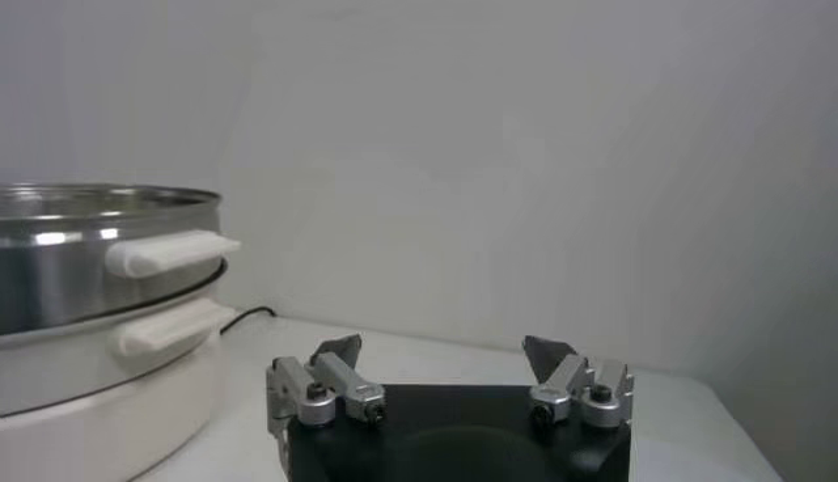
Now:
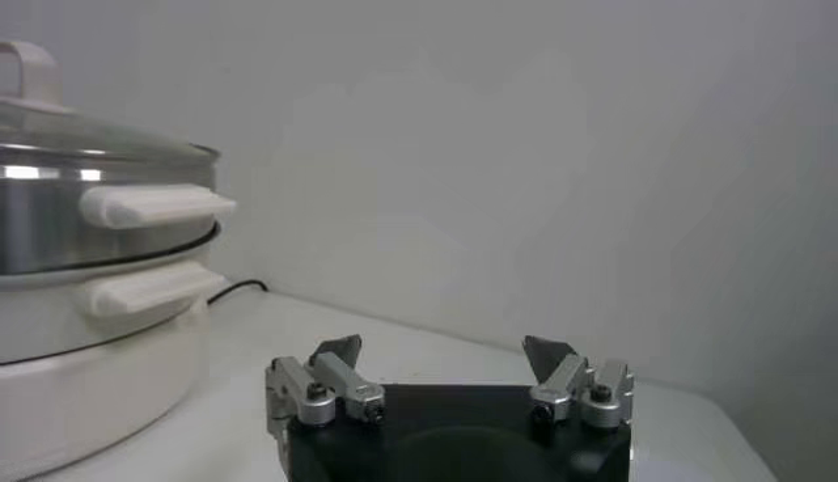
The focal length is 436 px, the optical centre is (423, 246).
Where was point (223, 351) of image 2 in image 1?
[238, 377]
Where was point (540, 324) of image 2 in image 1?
[534, 323]
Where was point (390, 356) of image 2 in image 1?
[395, 368]
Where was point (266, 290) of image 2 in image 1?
[274, 315]
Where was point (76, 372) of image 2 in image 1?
[111, 407]
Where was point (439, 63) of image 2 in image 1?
[416, 90]
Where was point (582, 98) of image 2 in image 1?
[551, 111]
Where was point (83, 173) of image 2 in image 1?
[102, 233]
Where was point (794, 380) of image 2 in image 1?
[776, 356]
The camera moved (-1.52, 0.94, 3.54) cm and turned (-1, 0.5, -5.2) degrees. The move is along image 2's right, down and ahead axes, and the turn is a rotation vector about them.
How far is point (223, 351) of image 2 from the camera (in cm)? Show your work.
Match in image 1: (238, 377)
Lens distortion: small
Without the rotation = (238, 377) rotated by (1, -0.5, 5.2) degrees = (224, 352)
Parallax in x = 224 - 223 = 1 px, too small to triangulate
Depth by eye ≈ 48.5 cm
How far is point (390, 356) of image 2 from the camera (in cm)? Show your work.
Match in image 1: (395, 368)
Lens distortion: small
Without the rotation = (395, 368) rotated by (1, -0.5, 5.2) degrees = (381, 357)
Parallax in x = 381 - 390 = -9 px, too small to triangulate
Depth by eye ≈ 52.8 cm
